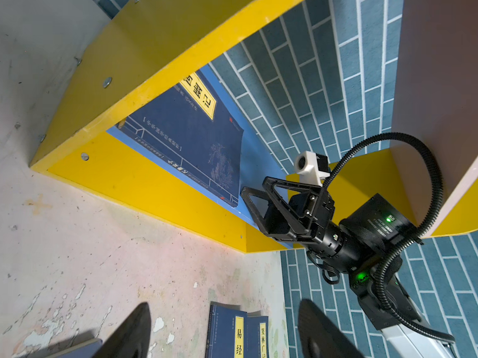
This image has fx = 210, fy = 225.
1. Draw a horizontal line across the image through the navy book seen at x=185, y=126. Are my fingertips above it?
No.
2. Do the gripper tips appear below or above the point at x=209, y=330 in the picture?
In the picture, the gripper tips are above the point at x=209, y=330.
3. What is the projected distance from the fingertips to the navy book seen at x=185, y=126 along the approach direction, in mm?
Estimated 178 millimeters.
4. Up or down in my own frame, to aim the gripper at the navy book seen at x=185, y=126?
Move up.
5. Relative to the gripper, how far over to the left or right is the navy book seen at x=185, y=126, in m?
That's 0.041 meters to the left.
